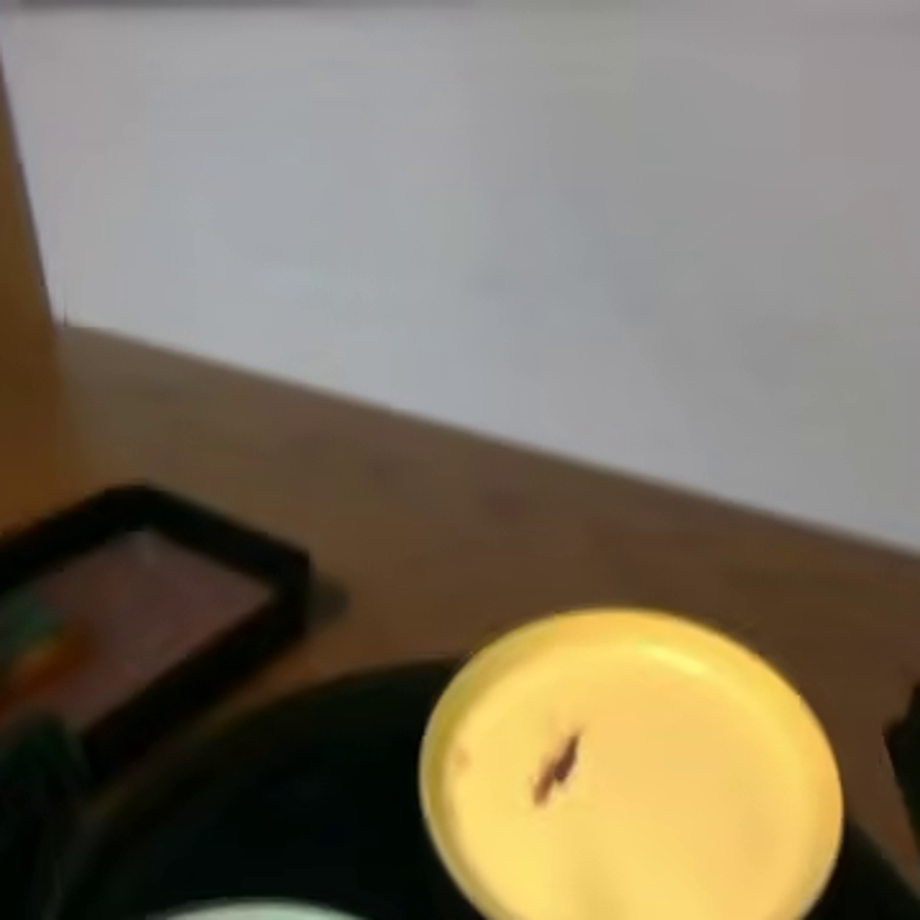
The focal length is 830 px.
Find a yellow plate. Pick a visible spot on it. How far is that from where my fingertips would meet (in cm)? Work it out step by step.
Where the fingertips would meet: at (463, 761), depth ≈ 9.5 cm
Yellow plate: at (635, 790), depth ≈ 39.0 cm
Ahead = object depth - fingertip depth = 39.0 - 9.5 = 29.5 cm
Right of the fingertips ≈ 8.0 cm
Down from the fingertips ≈ 12.3 cm
Straight-line distance = sqrt(ahead^2 + right^2 + down^2) = sqrt(29.5^2 + 8.0^2 + 12.3^2) = 32.9 cm
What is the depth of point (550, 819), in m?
0.38
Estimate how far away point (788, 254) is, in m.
0.56
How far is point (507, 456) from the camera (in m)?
0.73
